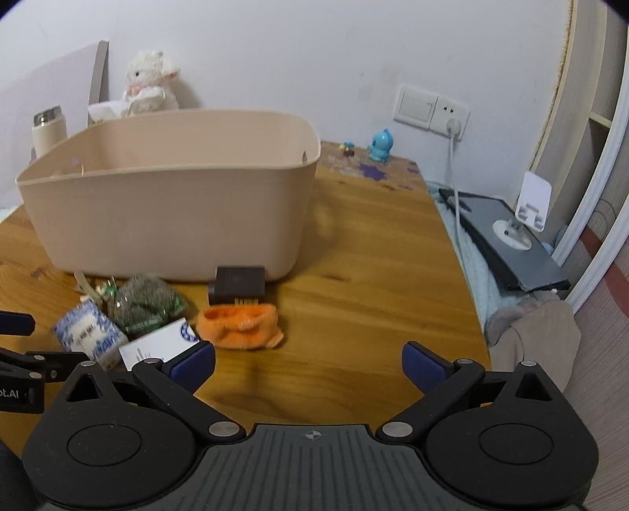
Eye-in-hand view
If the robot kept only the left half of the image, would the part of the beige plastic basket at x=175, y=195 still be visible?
yes
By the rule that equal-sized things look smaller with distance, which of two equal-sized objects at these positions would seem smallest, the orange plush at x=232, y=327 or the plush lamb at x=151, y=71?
the plush lamb
